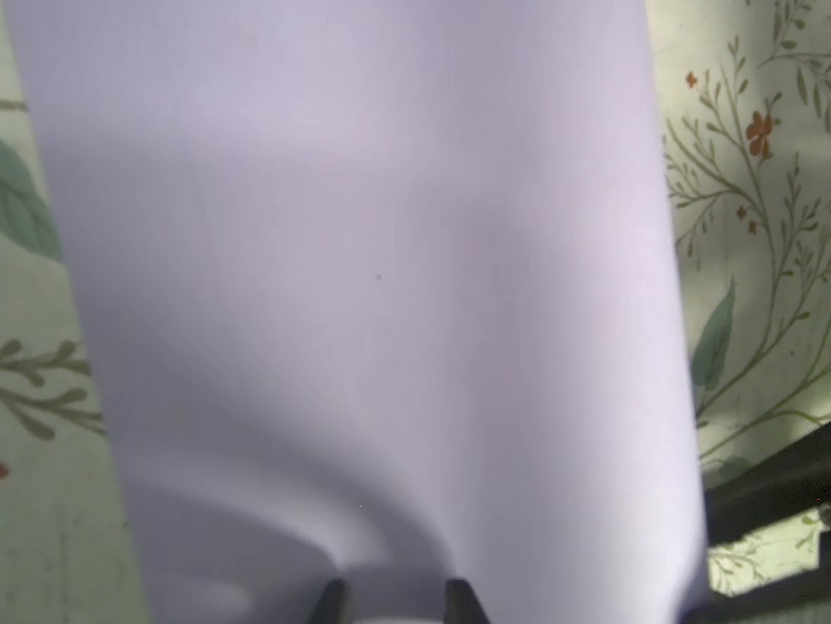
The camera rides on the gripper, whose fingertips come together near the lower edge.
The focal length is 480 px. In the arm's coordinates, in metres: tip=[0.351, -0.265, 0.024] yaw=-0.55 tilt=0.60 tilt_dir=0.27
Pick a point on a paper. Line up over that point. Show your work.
Paper: at (377, 242)
Going straight down, the gripper lands at: (392, 600)
Offset right in the picture ~ -0.004 m
Offset up in the picture ~ 0.067 m
Picture right, in the arm's axes = (cos(yaw), sin(yaw)) = (cos(-0.55), sin(-0.55)) = (0.853, -0.523)
Picture up, in the arm's axes = (-sin(yaw), cos(yaw)) = (0.523, 0.853)
Move = offset right * picture right + offset up * picture up = -0.004 * (0.853, -0.523) + 0.067 * (0.523, 0.853) = (0.032, 0.059) m
New position = tip + move = (0.351, -0.265) + (0.032, 0.059) = (0.383, -0.206) m
Length of the move = sqrt(0.032**2 + 0.059**2) = 0.067 m
Lined up before moving (within 0.02 m)? 0.067 >= 0.02, so no
